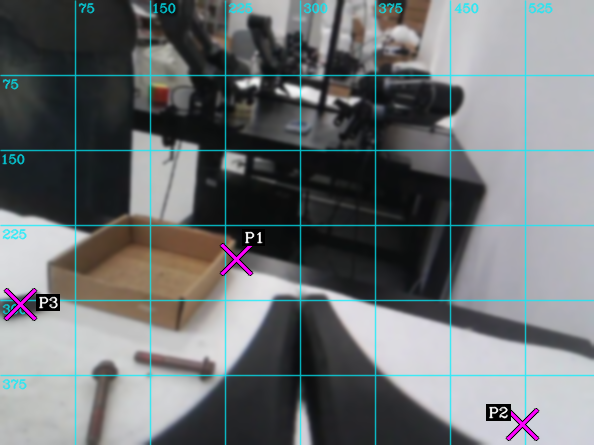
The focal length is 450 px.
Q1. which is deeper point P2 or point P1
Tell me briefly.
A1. Point P1 lies farther out.

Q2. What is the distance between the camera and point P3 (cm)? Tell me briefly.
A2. 44.9 centimeters, roughly.

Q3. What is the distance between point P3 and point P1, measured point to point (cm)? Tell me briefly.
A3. About 26.3 centimeters apart.

